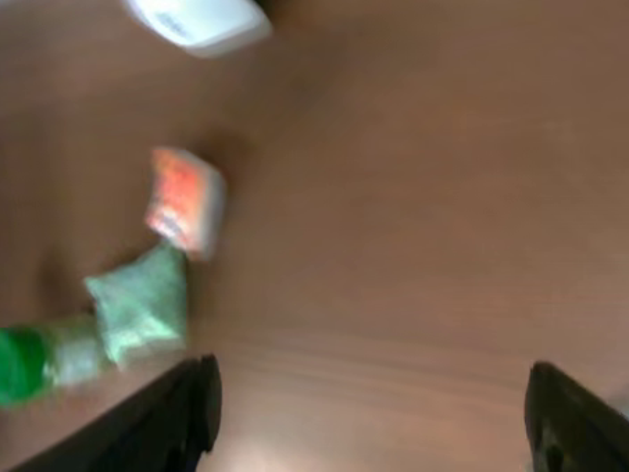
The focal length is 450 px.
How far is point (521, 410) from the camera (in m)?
0.275
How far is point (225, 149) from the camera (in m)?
0.380
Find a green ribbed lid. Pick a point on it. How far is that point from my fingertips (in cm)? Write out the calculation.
Where the fingertips would meet: at (358, 386), depth ≈ 9.5 cm
Green ribbed lid: at (10, 351), depth ≈ 37.8 cm
Ahead = object depth − fingertip depth = 37.8 − 9.5 = 28.3 cm
Right of the fingertips ≈ -29.6 cm
Down from the fingertips ≈ 7.7 cm
Distance = √(ahead² + right² + down²) = √(28.3² + (-29.6)² + 7.7²) = 41.7 cm
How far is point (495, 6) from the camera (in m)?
0.282
